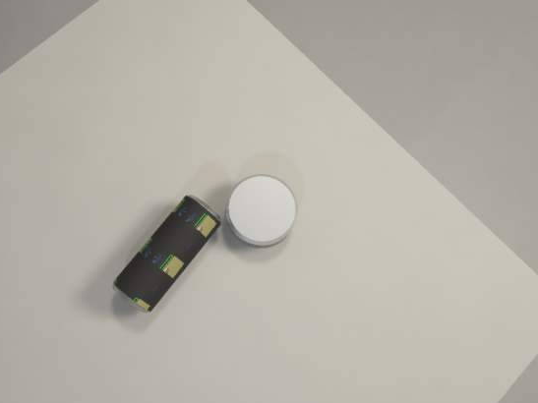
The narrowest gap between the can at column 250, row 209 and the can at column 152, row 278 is 6 millimetres.
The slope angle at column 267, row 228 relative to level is 0°.
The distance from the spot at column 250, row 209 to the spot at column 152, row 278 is 132 millimetres.
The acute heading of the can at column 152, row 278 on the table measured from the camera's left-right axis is 53°.
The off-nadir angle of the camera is 14°.
